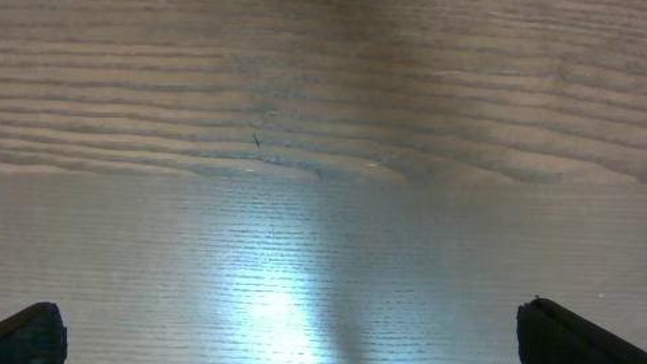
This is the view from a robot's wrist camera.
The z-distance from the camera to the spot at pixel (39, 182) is 27.3 centimetres.
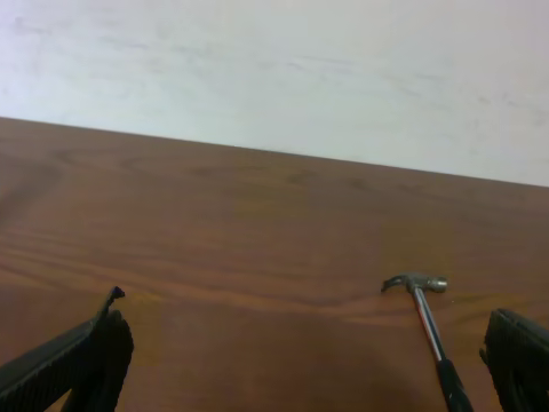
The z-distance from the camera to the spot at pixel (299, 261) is 38.4 centimetres.
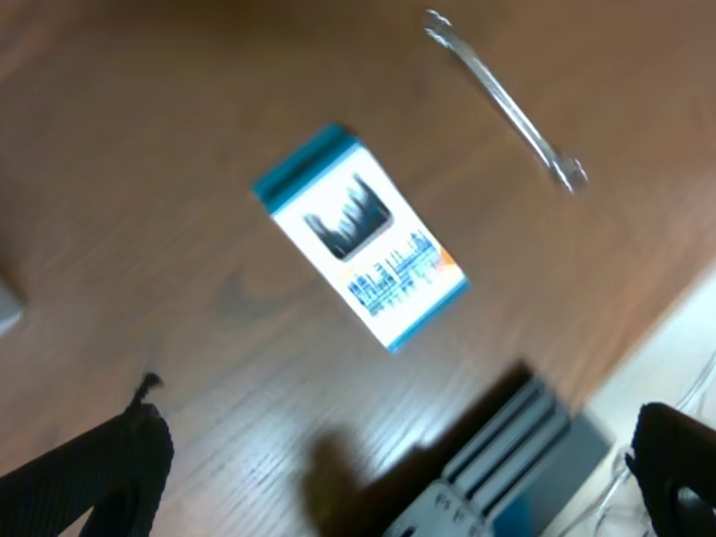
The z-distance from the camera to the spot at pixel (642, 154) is 37.2 centimetres.
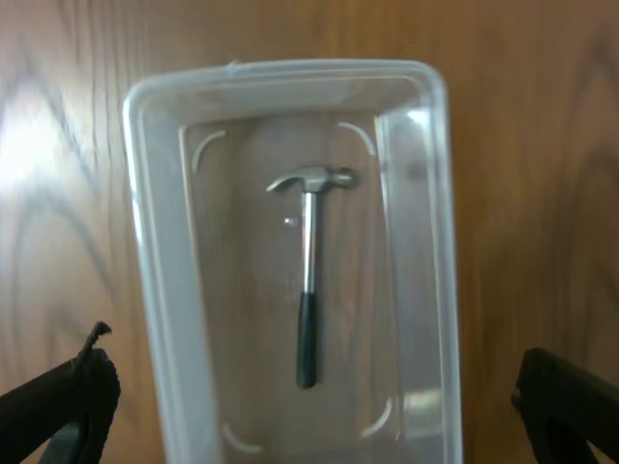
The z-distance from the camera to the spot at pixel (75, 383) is 8.2 centimetres.
